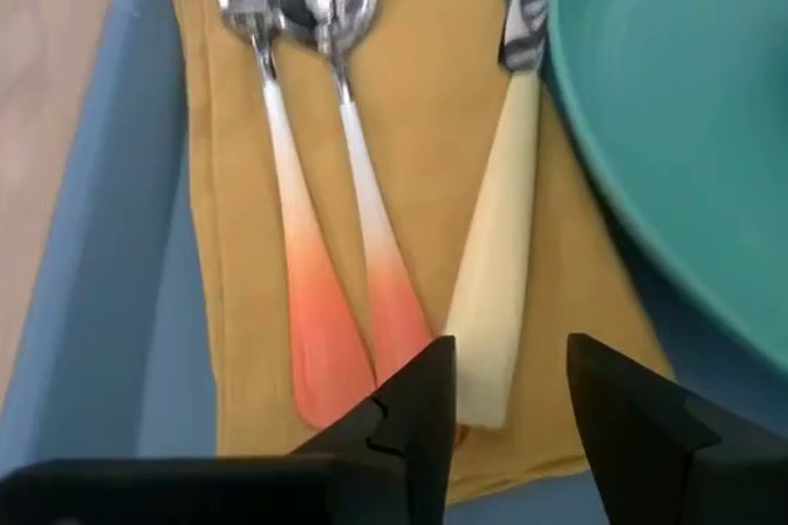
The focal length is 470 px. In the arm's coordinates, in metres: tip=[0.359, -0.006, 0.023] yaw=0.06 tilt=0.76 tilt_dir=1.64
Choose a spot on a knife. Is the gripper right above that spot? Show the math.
Knife: pixel (489, 315)
Spot straight below the gripper: (503, 361)
Gap right in the picture ≈ -0.003 m
Gap up in the picture ≈ 0.012 m
Picture right, in the arm's axes = (cos(yaw), sin(yaw)) = (cos(0.06), sin(0.06)) = (0.998, 0.060)
Picture up, in the arm's axes = (-sin(yaw), cos(yaw)) = (-0.060, 0.998)
Move = gap right · picture right + gap up · picture up = -0.003 · (0.998, 0.060) + 0.012 · (-0.060, 0.998) = (-0.004, 0.012) m
Goal = tip + move = (0.359, -0.006) + (-0.004, 0.012) = (0.355, 0.006) m
Length of the move = √((-0.004)² + 0.012²) = 0.013 m
Lined up (within 0.02 m)? 0.013 < 0.02, so yes
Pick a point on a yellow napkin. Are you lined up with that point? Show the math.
Yellow napkin: pixel (416, 174)
Spot straight below the gripper: (503, 361)
Gap right in the picture ≈ -0.024 m
Gap up in the picture ≈ 0.061 m
Picture right, in the arm's axes = (cos(yaw), sin(yaw)) = (cos(0.06), sin(0.06)) = (0.998, 0.060)
Picture up, in the arm's axes = (-sin(yaw), cos(yaw)) = (-0.060, 0.998)
Move = gap right · picture right + gap up · picture up = -0.024 · (0.998, 0.060) + 0.061 · (-0.060, 0.998) = (-0.028, 0.059) m
Goal = tip + move = (0.359, -0.006) + (-0.028, 0.059) = (0.331, 0.053) m
Length of the move = √((-0.028)² + 0.059²) = 0.065 m
Lined up (within 0.02 m)? 0.065 ≥ 0.02, so no
